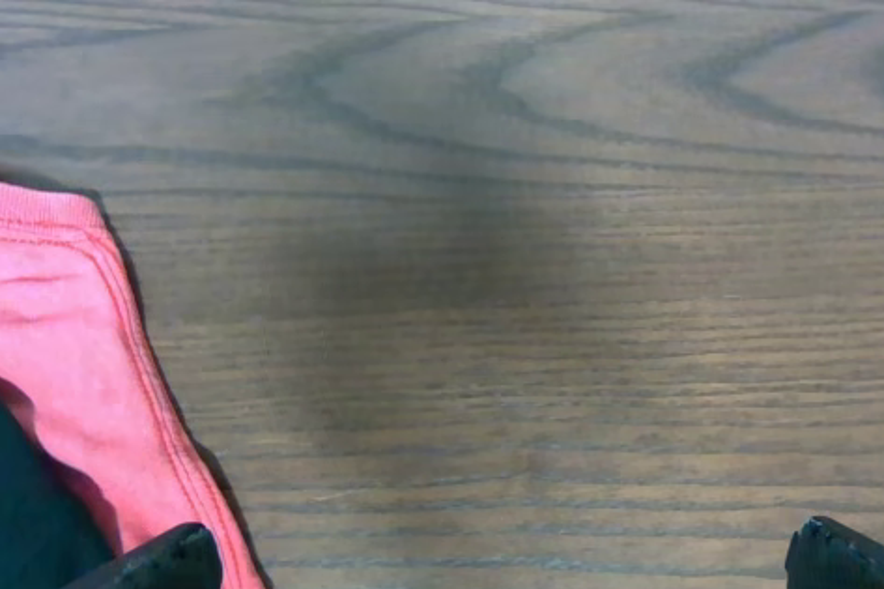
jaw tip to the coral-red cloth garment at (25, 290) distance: 23 centimetres
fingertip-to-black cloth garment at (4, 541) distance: 20 centimetres
